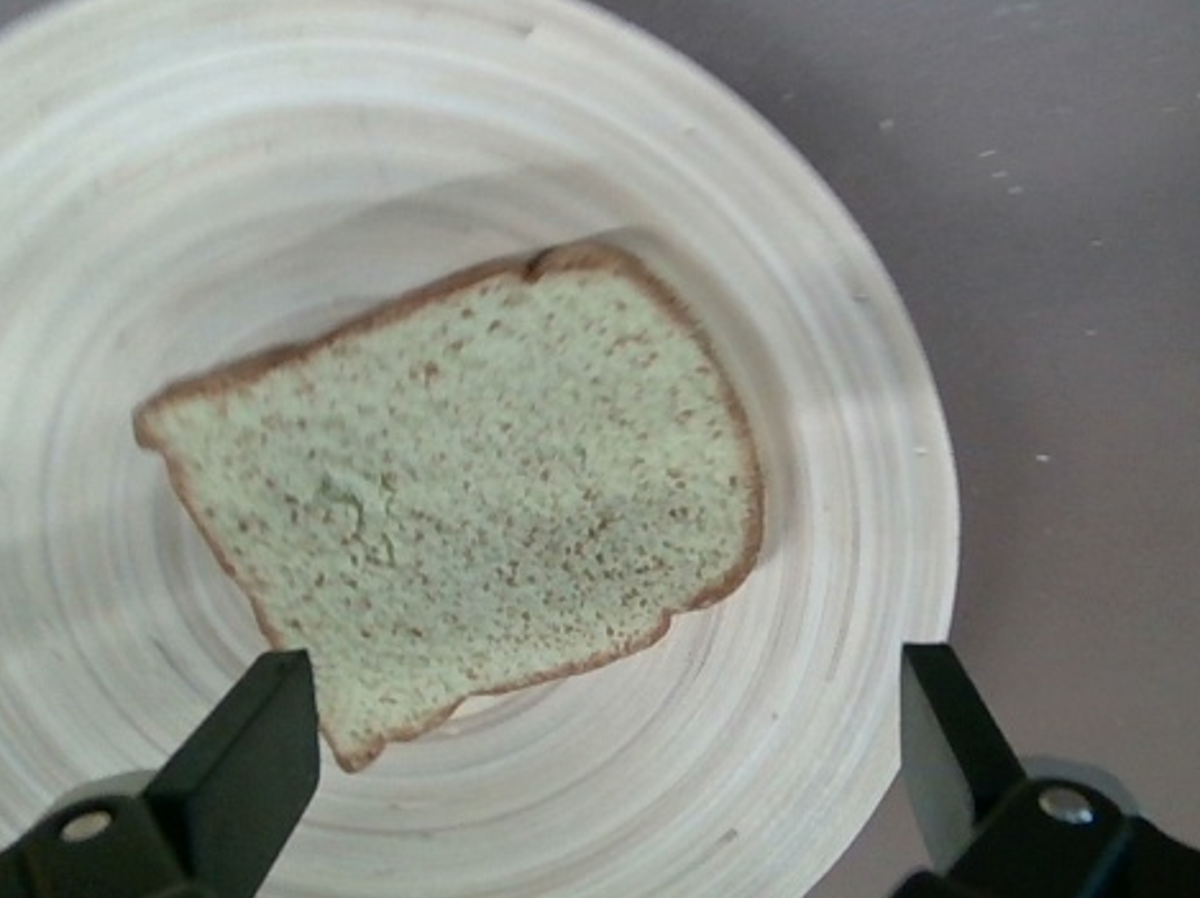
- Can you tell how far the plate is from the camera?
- 24.1 centimetres
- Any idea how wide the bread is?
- 13.8 centimetres
